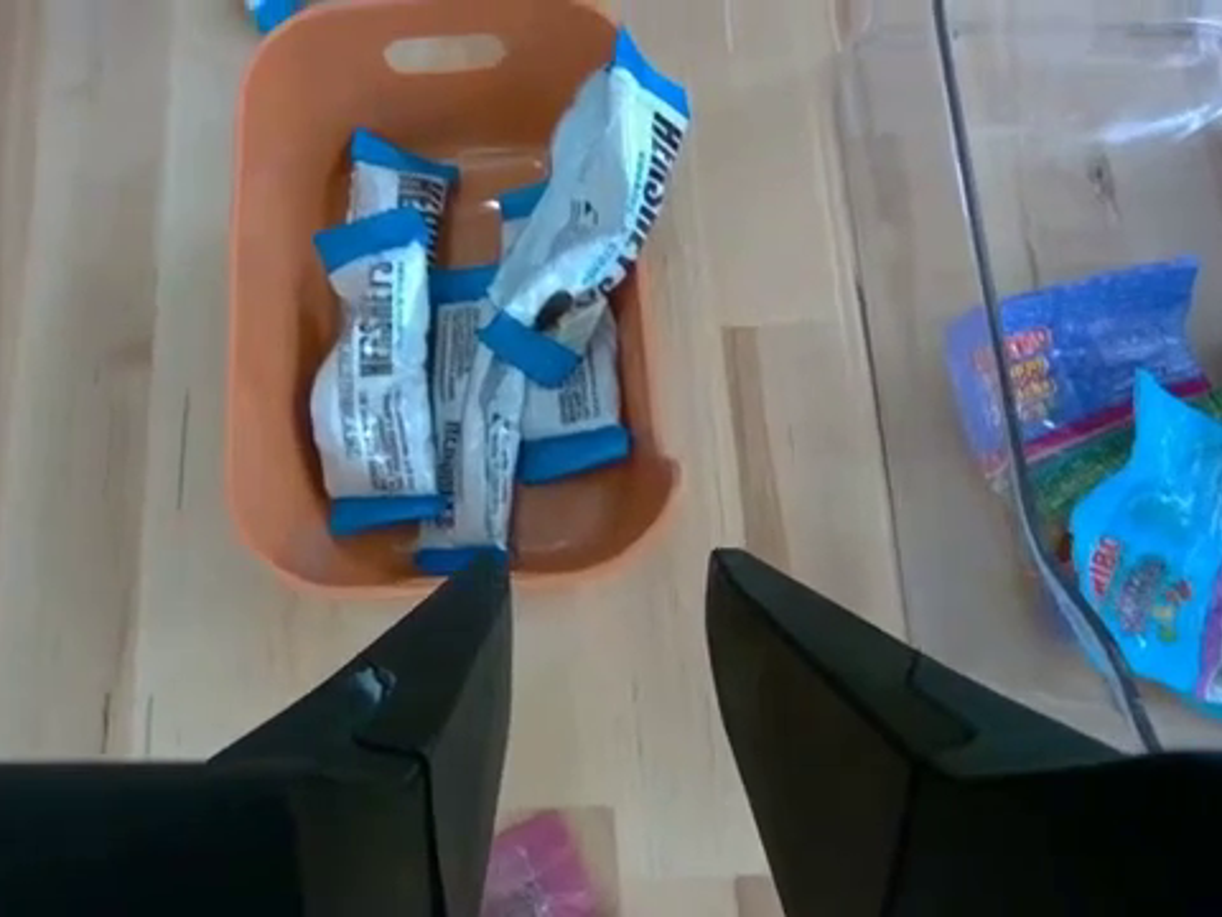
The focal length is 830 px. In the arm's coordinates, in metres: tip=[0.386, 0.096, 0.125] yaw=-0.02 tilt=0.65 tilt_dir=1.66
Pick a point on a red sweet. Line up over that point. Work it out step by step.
Red sweet: pixel (553, 864)
Where the gripper would land: (626, 647)
Gap right in the picture ≈ -0.020 m
Gap up in the picture ≈ -0.056 m
Picture right, in the arm's axes = (cos(yaw), sin(yaw)) = (cos(-0.02), sin(-0.02)) = (1.000, -0.020)
Picture up, in the arm's axes = (-sin(yaw), cos(yaw)) = (0.020, 1.000)
Move = gap right × picture right + gap up × picture up = -0.020 × (1.000, -0.020) + (-0.056) × (0.020, 1.000) = (-0.021, -0.056) m
Target = tip + move = (0.386, 0.096) + (-0.021, -0.056) = (0.365, 0.040) m
Distance to move = √((-0.021)² + (-0.056)²) = 0.060 m
Lined up before the move (within 0.02 m)? 0.060 ≥ 0.02, so no
